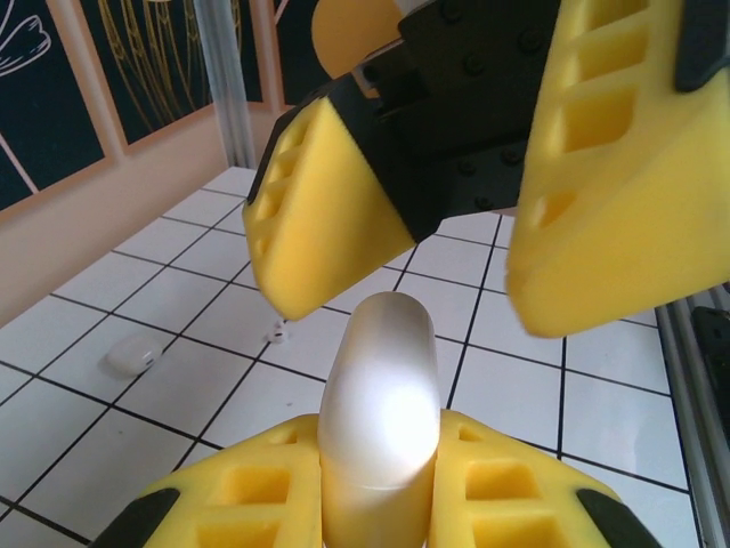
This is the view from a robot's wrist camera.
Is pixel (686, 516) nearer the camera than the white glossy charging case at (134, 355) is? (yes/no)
Yes.
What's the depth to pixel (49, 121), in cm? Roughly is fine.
53 cm.
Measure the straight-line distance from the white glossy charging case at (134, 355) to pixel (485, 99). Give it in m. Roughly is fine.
0.44 m.
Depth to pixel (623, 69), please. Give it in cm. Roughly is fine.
7 cm.
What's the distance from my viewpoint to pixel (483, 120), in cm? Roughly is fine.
14 cm.
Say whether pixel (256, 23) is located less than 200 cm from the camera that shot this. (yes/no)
Yes.
